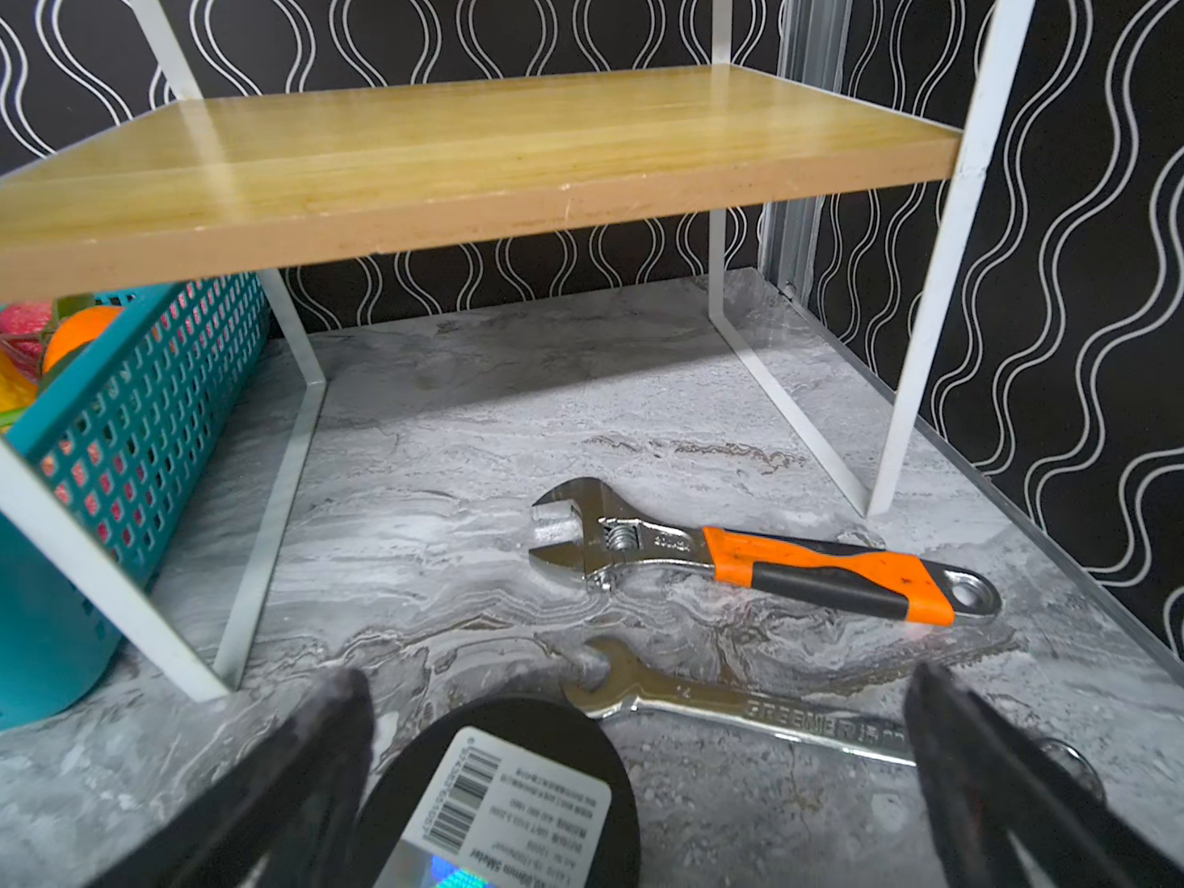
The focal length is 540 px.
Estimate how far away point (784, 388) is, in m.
0.350
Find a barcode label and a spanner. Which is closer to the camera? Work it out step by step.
Barcode label: at (512, 812), depth ≈ 15.6 cm
Spanner: at (862, 580), depth ≈ 22.4 cm
Compare the depths: 15.6 < 22.4
Answer: barcode label
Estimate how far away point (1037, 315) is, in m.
0.296
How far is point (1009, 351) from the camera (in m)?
0.317
